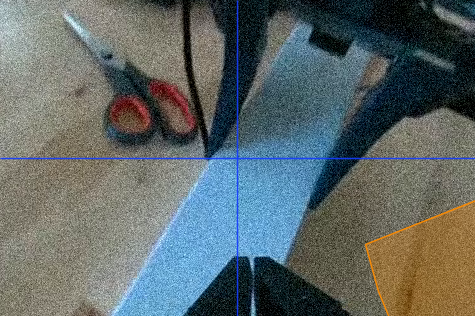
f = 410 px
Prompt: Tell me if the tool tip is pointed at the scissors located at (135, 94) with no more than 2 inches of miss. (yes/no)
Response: no

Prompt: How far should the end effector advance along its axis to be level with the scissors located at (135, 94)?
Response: 9.5 inches

